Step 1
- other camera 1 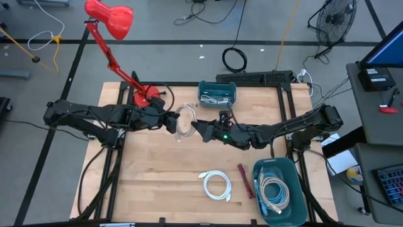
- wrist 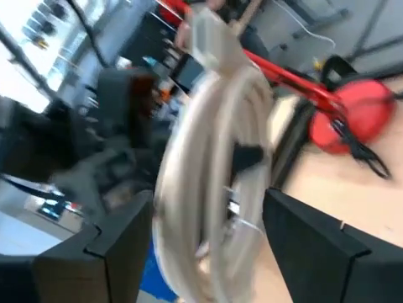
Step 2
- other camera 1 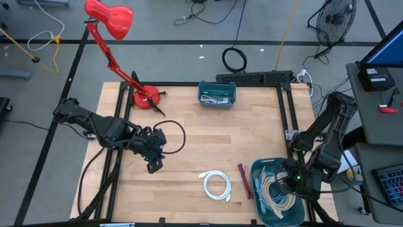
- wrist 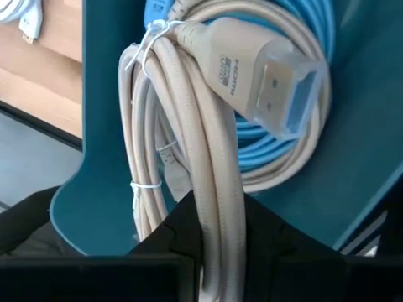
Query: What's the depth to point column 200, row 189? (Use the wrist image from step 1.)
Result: 4.5 inches
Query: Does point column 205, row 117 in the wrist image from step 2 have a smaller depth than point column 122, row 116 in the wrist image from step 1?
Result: yes
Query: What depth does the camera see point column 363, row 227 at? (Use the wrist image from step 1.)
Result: 15.8 inches
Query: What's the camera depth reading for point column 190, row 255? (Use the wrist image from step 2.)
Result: 2.3 inches
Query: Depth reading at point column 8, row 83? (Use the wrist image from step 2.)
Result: 11.9 inches
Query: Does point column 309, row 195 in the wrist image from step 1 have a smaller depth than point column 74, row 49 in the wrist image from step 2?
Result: no
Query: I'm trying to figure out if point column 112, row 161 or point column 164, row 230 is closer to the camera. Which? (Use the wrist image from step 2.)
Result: point column 164, row 230
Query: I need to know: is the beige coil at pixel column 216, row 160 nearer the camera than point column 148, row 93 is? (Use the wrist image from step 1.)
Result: yes
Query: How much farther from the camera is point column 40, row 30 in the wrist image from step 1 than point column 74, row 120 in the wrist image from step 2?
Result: 143.7 inches
